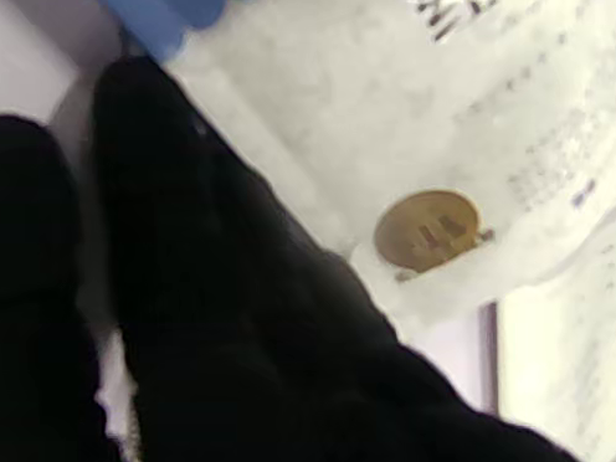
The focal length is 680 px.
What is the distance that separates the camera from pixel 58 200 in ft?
0.310

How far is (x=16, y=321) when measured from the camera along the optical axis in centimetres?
9.0

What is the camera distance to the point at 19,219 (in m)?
0.091

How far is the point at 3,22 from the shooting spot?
11.3 centimetres

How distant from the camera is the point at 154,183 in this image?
100mm

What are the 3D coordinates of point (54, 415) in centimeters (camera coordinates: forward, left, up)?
(8.9, 3.2, -2.3)

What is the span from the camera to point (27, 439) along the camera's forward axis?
0.285 ft

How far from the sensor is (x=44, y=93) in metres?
0.119

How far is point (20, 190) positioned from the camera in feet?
0.300

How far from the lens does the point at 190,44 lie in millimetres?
118
